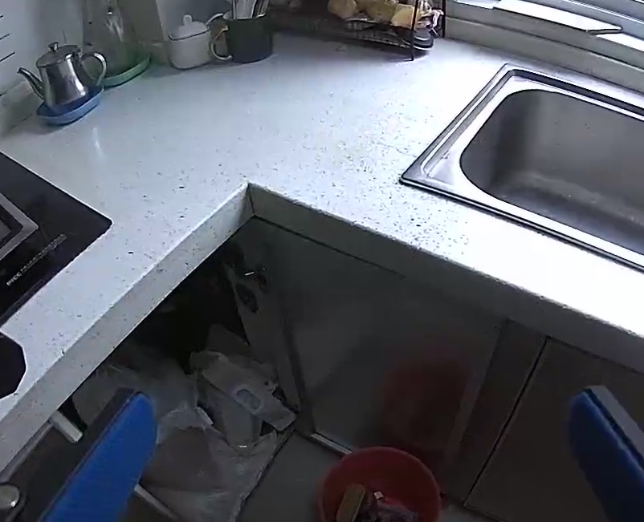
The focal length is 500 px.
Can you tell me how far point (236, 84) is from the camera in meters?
0.700

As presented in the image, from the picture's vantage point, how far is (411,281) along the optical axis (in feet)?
1.532

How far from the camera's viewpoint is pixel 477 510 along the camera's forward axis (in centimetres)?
84.6

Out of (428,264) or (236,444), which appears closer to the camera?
(428,264)

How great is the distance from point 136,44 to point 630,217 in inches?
35.85

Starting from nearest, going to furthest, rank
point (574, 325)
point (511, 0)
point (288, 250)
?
point (574, 325), point (288, 250), point (511, 0)

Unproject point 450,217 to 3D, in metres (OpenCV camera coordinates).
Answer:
(0.127, -0.043, 0.464)

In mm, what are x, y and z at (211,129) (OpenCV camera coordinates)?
(-151, -176, 623)

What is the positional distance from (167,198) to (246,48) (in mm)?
347

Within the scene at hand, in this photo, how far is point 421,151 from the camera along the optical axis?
1.778 feet

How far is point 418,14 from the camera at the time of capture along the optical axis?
2.205 feet

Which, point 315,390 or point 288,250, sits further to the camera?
point 315,390

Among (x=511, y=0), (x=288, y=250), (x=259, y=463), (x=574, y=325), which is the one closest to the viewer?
(x=574, y=325)

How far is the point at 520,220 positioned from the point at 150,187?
16.60 inches

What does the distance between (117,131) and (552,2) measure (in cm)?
74.6

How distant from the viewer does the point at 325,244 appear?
51.2 cm

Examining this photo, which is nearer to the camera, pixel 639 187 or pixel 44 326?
pixel 44 326

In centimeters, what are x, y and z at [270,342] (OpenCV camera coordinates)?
(-8.7, 13.6, 79.1)

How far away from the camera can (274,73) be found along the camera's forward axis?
710mm

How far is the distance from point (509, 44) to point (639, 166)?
30.2 centimetres

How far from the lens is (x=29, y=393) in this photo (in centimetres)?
36.9

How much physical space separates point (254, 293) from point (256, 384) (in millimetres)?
275

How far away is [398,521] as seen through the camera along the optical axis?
868 millimetres
